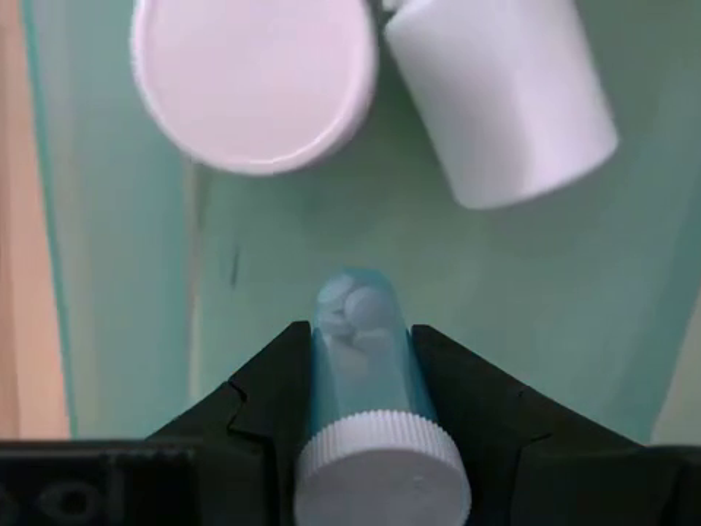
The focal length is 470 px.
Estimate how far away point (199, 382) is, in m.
0.17
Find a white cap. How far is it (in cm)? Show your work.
Location: (380, 465)
Edge pixels: (298, 468), (463, 468)
Span in the image = 463 - 298 = 165 px
True span ≈ 2.3 cm
Distance = focal length · true span / span in the image = 470 · 2.3 / 165 = 6.6 cm
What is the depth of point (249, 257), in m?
0.15
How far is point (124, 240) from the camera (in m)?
0.15
